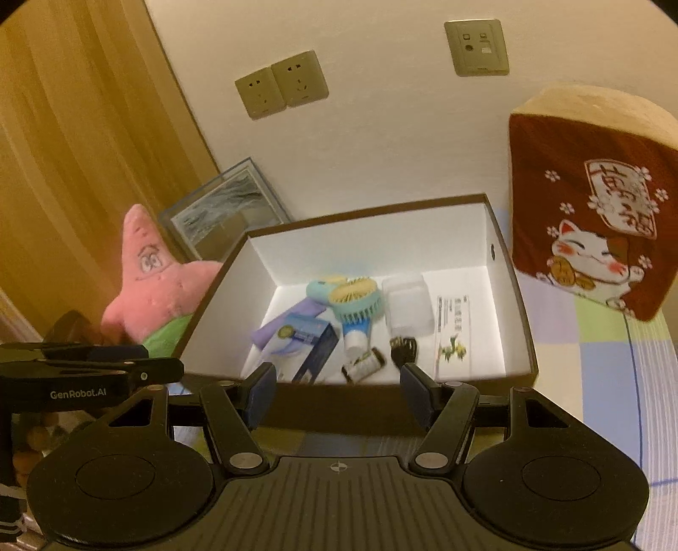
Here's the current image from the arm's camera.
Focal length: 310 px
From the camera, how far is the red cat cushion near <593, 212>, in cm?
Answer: Estimated at 25.1 cm.
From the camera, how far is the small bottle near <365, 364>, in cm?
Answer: Estimated at 34.9 cm.
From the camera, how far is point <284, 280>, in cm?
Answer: Estimated at 51.5 cm.
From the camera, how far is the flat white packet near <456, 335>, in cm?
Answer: Estimated at 32.8 cm.
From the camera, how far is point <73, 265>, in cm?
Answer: Estimated at 36.1 cm.
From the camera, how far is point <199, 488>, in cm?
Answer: Estimated at 4.6 cm.
